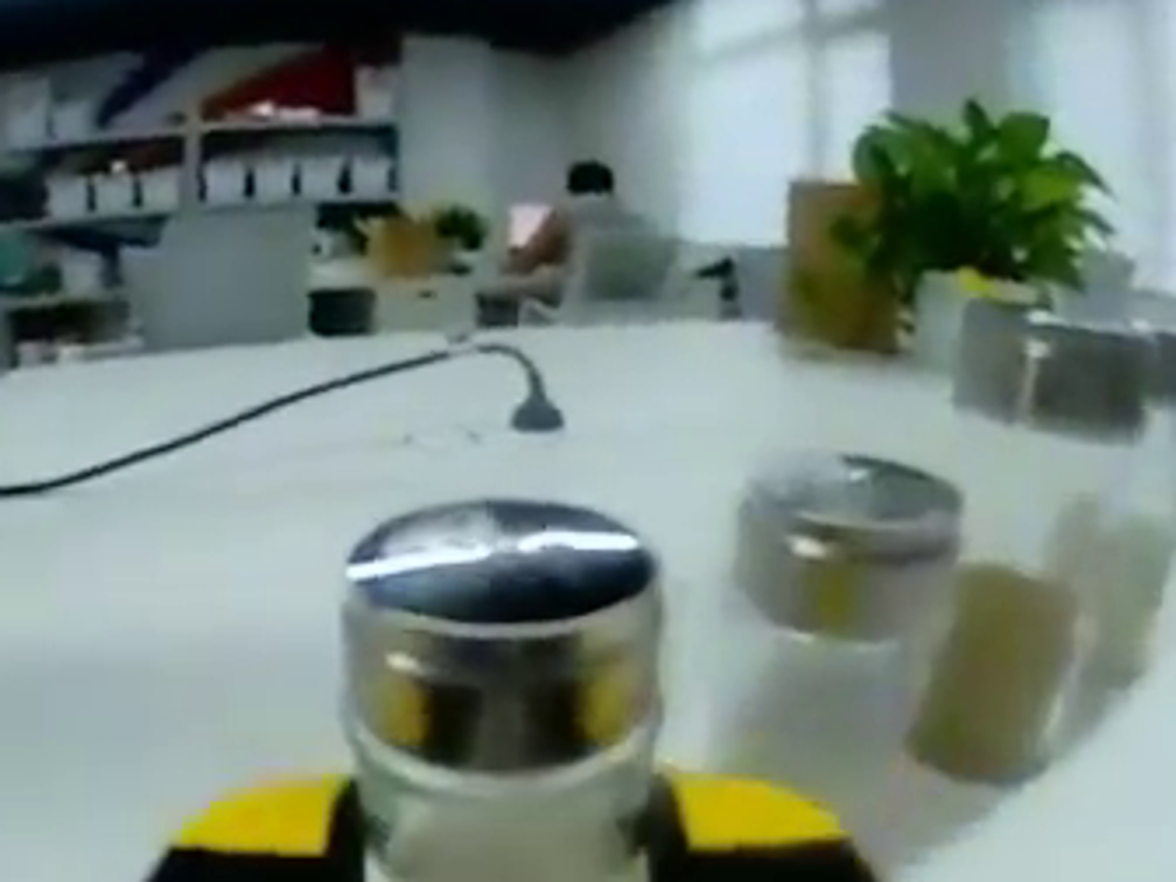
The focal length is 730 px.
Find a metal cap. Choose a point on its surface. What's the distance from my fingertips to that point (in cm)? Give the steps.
Where the fingertips would meet: at (497, 739), depth: about 12.4 cm
Metal cap: at (502, 621), depth: about 8.3 cm
Forward = object depth - fingertip depth = 8.3 - 12.4 = -4.1 cm
Right of the fingertips: about 0.1 cm
Down from the fingertips: about -3.2 cm
Straight-line distance = sqrt(forward^2 + right^2 + down^2) = sqrt((-4.1)^2 + 0.1^2 + (-3.2)^2) = 5.2 cm
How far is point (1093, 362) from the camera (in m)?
0.125
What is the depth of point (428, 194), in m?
4.995
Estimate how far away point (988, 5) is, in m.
1.940
